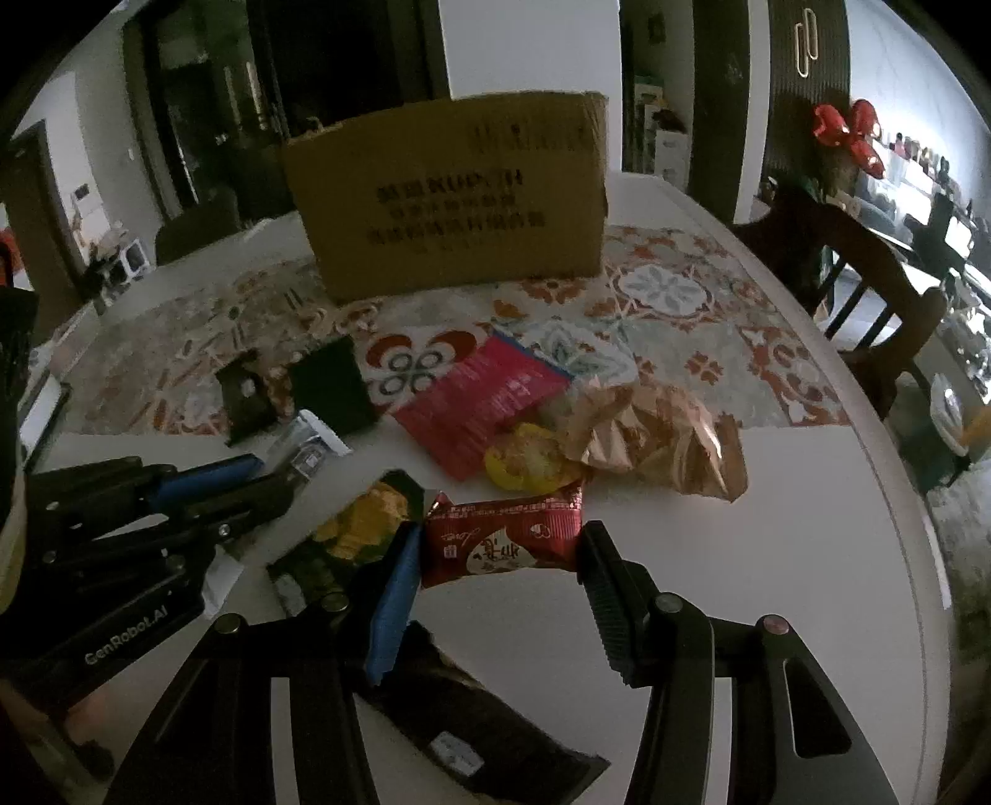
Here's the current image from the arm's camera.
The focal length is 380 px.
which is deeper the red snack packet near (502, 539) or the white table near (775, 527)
the white table
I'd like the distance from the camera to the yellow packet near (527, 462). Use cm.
about 15.8 centimetres
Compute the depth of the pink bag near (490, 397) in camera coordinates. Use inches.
about 6.9 inches
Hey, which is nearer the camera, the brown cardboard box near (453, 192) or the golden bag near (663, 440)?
the golden bag
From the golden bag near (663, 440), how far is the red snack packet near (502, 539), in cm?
about 7.8 centimetres
